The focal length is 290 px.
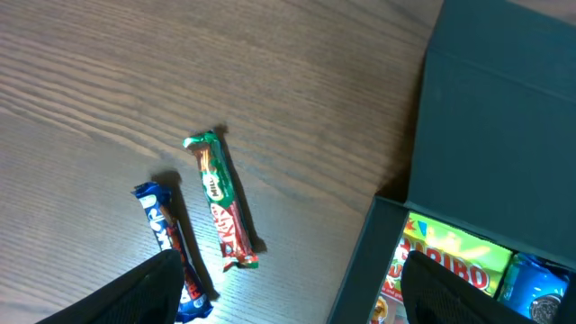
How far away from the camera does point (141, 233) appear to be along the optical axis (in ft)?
0.998

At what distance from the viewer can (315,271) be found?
30.5 cm

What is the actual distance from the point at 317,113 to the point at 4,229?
0.349 meters

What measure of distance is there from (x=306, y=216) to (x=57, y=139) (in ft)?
0.899

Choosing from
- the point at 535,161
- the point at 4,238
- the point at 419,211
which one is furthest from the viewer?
the point at 4,238

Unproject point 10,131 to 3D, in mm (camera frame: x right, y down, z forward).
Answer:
(-294, -32, 304)

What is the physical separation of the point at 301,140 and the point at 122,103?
0.191m

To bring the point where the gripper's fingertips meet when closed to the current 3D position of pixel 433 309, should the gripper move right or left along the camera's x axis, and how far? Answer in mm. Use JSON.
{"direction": "right", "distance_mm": 39}

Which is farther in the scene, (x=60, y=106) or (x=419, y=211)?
(x=60, y=106)

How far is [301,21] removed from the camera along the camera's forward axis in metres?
0.306

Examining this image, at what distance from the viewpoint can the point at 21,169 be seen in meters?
0.304

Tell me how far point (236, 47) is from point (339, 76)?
0.113m

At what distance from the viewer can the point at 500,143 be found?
266 millimetres

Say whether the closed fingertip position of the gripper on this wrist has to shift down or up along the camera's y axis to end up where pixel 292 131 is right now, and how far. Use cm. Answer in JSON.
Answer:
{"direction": "up", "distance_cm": 6.5}

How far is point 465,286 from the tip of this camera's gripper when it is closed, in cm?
5.0

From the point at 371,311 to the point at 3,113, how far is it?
0.408m

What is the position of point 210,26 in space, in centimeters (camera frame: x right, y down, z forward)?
(-8.4, -14.3, 30.5)

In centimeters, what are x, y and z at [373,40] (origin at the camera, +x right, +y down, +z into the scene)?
(8.8, -12.9, 30.6)

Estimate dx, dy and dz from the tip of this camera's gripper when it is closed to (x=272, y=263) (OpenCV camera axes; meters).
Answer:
(-0.018, 0.072, 0.210)

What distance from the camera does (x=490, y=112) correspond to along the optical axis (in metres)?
0.280

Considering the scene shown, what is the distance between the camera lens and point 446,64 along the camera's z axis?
29.8 centimetres

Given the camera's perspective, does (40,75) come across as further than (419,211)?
Yes

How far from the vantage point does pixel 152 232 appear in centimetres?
30.4

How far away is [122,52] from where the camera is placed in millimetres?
305

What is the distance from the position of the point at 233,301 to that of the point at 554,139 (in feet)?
1.172

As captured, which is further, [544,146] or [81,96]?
[81,96]

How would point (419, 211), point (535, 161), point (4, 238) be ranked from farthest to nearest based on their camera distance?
point (4, 238) → point (535, 161) → point (419, 211)
